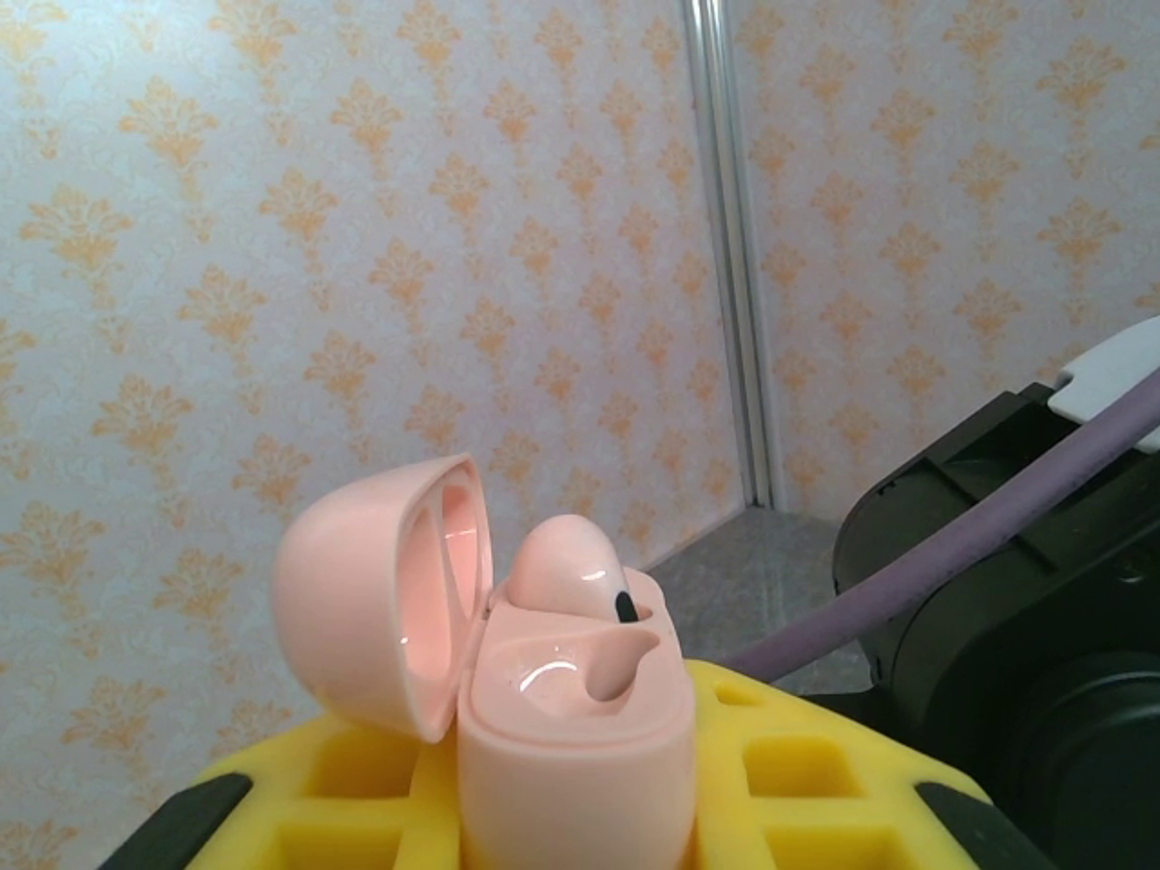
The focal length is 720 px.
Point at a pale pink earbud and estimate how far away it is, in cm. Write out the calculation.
Pixel: (566, 571)
Endpoints: (517, 558), (623, 572)
Size in pixels = sqrt((623 - 517)**2 + (572 - 558)**2) = 107 px
Actual size ~ 1.2 cm
Distance from the camera = focal length * actual size / size in pixels = 720 * 1.2 / 107 = 8.1 cm
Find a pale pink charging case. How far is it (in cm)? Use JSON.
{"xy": [546, 678], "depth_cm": 6.6}
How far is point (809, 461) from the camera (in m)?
0.865
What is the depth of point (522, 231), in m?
0.664
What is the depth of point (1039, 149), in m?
0.600
